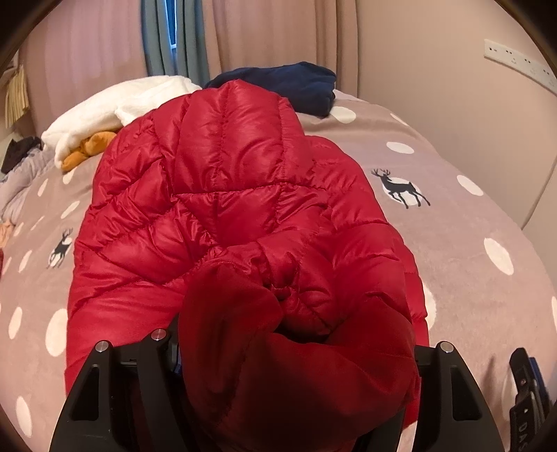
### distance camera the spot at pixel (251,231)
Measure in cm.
approx. 13 cm

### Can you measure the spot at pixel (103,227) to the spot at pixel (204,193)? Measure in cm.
approx. 9 cm

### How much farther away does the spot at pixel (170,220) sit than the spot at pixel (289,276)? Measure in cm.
approx. 3 cm

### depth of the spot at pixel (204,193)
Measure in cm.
approx. 14 cm

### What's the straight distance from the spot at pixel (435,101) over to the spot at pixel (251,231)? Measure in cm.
approx. 104 cm

